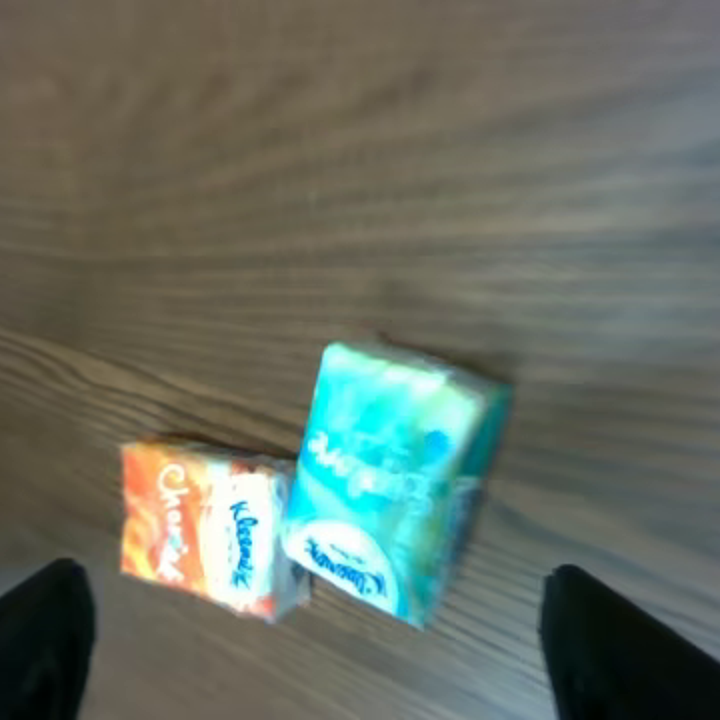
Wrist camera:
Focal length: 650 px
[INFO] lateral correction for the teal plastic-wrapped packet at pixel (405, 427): right: 0.9 in
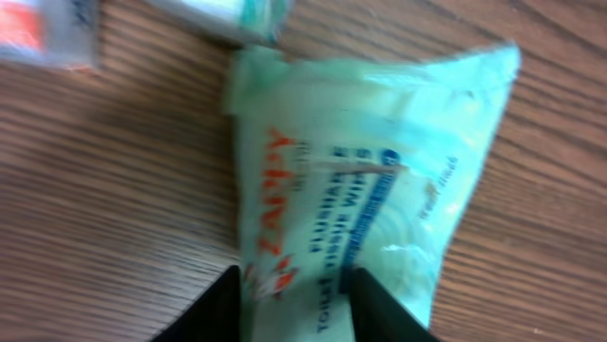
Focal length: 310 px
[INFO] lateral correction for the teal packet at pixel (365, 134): right: 0.8 in
